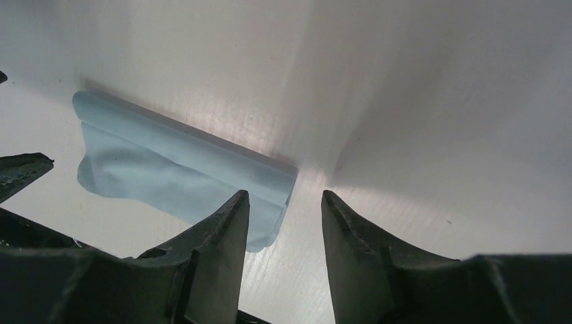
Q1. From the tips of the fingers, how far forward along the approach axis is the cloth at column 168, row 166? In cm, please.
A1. Around 3.1 centimetres to go.

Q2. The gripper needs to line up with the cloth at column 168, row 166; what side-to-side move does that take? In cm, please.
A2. 7.3 centimetres left to line up with the cloth at column 168, row 166.

